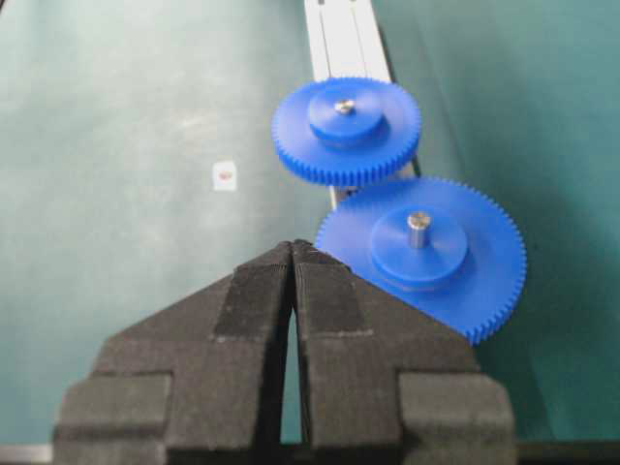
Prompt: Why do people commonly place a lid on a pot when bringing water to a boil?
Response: A lid traps heat and steam, which helps the water boil sooner.

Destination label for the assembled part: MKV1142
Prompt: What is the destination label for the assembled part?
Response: MKV1142

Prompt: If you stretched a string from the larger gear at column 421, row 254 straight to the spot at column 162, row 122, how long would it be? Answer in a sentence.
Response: My estimate is 28.7 centimeters.

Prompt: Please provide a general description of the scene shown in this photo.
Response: The photo shows a green work surface on which two blue toothed wheels are mounted along a light-coloured metal bar. Dark gripper fingers extend into view from the bottom edge. A small pale square with a reddish mark lies on the surface to the left of the wheels.

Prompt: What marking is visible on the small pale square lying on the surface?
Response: The small pale square bears a reddish mark.

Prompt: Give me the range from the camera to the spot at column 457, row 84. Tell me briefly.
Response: Approximately 52.1 centimeters.

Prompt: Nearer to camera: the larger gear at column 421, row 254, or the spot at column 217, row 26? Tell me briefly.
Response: Looks like the larger gear at column 421, row 254.

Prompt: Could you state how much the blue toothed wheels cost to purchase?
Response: The photo cannot show their price.

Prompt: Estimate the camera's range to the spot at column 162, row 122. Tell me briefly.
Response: Maybe 53.7 centimeters.

